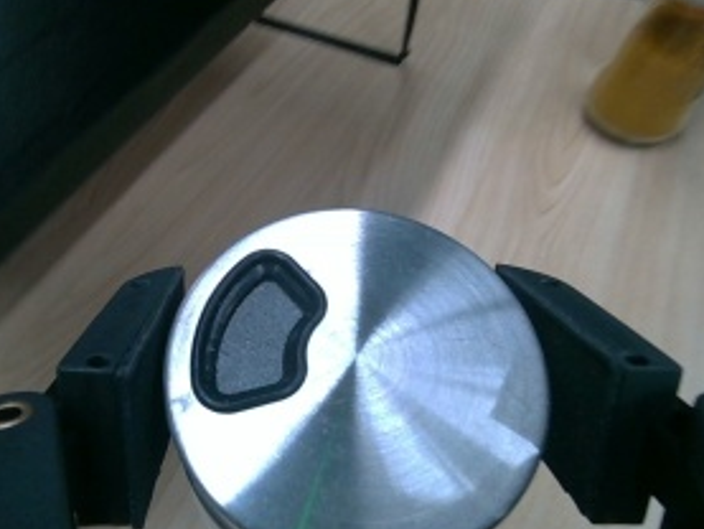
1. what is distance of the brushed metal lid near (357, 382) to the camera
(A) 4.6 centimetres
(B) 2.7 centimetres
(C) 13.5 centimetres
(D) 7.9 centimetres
(D) 7.9 centimetres
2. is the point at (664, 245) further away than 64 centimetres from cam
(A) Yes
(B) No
(B) No
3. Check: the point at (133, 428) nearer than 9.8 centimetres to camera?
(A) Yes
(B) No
(A) Yes
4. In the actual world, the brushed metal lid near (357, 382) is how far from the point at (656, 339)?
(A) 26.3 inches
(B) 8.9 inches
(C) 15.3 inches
(C) 15.3 inches
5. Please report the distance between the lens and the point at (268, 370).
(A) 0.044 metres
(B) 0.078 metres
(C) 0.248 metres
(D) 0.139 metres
(B) 0.078 metres
